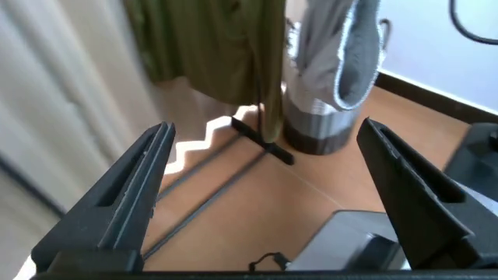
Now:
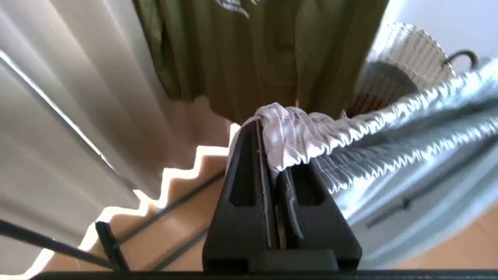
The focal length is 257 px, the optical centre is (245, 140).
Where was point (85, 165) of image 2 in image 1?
[78, 150]
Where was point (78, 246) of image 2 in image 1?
hidden
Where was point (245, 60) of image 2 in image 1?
[213, 28]
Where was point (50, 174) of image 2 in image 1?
[45, 161]
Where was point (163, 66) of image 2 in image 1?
[146, 48]
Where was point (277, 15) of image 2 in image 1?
out of view
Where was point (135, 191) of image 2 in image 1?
hidden
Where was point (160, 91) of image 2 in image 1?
[144, 75]
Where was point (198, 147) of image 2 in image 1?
[183, 143]
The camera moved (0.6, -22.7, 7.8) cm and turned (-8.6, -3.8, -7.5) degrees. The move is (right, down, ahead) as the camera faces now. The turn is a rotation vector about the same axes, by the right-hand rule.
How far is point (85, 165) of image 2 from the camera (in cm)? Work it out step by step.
Same point in image 1: (78, 150)
Lens distortion: small
Corrected for the turn = (78, 150) rotated by (8.6, 3.8, 7.5) degrees = (102, 91)
Shift in y = 91 - 165 = -74 px
Pixels from centre = 91 - 140 = -49 px
Depth = (focal length * move down - pixels from centre * move ahead) / shift = (257 * (-22.7) - (-49) * 7.8) / (-74) = (-5833.9 - (-382.2)) / (-74) = -5451.7 / (-74) = 73.7 cm
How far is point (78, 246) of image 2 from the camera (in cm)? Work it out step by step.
Same point in image 1: hidden, so can't triangulate
Estimated depth: about 93.9 cm
